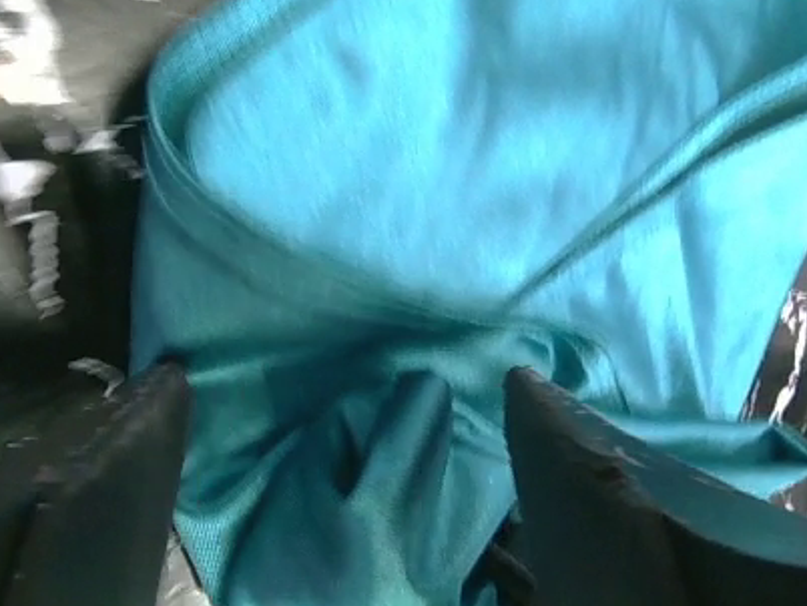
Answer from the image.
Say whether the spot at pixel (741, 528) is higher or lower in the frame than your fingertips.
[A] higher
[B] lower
[B]
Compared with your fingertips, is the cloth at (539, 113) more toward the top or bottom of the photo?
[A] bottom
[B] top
[B]
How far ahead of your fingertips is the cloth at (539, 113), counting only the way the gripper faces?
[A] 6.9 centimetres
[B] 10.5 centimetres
[A]
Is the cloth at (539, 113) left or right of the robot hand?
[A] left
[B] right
[B]
